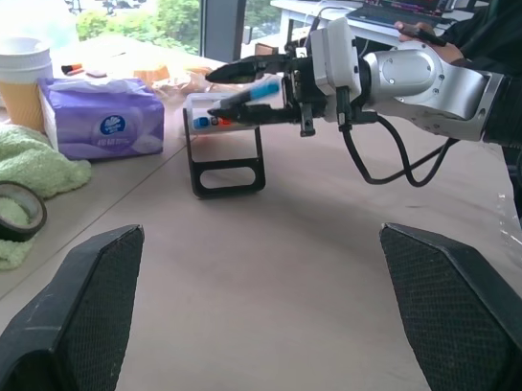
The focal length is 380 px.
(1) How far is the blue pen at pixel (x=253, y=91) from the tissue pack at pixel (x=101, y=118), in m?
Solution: 0.158 metres
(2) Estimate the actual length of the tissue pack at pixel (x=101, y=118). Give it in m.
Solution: 0.124 metres
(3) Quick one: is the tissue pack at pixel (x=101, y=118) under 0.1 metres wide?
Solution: yes
